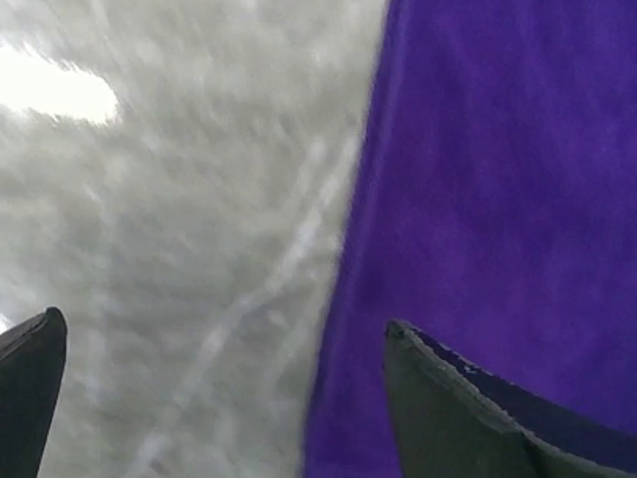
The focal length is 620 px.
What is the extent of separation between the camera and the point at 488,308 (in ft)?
0.949

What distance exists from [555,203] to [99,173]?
203 mm

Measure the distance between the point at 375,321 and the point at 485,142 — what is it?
92 mm

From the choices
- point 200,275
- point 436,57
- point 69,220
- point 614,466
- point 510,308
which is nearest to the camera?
point 614,466

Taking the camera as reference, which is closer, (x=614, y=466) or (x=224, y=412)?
(x=614, y=466)

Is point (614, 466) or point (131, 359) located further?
point (131, 359)

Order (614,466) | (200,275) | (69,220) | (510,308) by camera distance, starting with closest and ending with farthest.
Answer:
(614,466) < (69,220) < (200,275) < (510,308)

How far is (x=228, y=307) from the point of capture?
0.252m

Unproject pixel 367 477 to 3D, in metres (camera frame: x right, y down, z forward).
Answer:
(0.022, 0.108, 0.279)

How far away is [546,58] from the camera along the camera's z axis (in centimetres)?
28.7

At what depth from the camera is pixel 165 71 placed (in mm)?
233

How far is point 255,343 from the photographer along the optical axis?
0.258 metres

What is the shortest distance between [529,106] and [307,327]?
0.139 metres

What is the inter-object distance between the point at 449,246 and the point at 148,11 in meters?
0.159

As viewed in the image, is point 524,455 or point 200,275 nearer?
point 524,455

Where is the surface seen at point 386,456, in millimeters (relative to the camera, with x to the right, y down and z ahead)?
(30, 98, 280)

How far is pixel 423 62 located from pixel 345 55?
0.113 feet

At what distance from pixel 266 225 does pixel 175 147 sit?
0.049 m

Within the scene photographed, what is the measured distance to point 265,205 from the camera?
253 mm

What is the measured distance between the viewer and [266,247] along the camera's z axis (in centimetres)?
25.5

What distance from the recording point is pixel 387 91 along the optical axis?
26.5 centimetres

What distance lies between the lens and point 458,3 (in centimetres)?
27.1

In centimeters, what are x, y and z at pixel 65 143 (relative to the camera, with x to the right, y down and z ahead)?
(-9.5, -3.6, 22.2)
